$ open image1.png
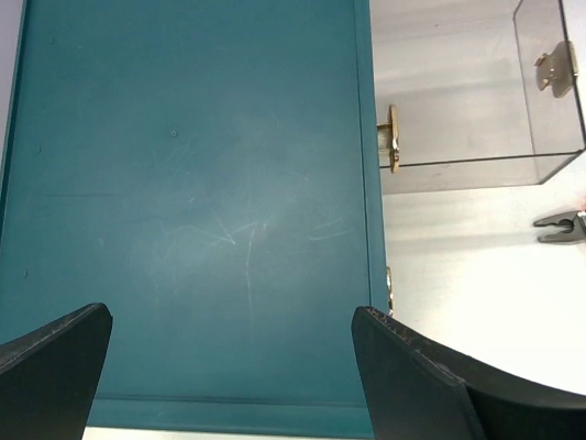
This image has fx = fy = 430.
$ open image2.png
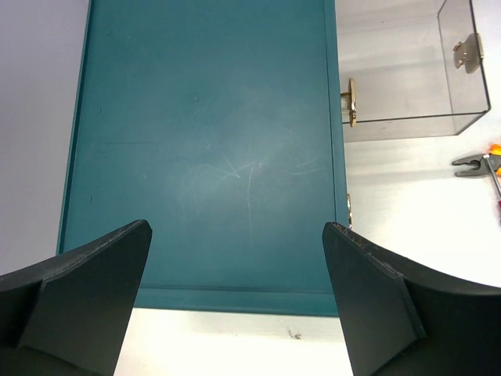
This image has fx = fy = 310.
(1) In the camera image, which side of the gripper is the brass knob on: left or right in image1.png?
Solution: right
